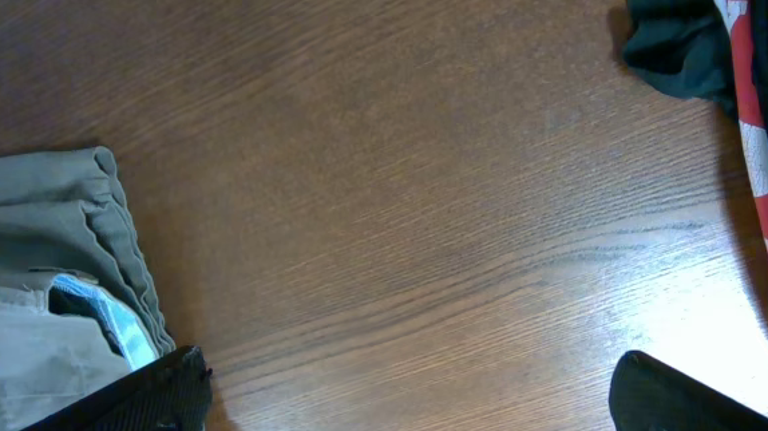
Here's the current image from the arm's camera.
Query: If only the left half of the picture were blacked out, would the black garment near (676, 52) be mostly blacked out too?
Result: no
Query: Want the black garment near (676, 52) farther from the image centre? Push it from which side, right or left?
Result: left
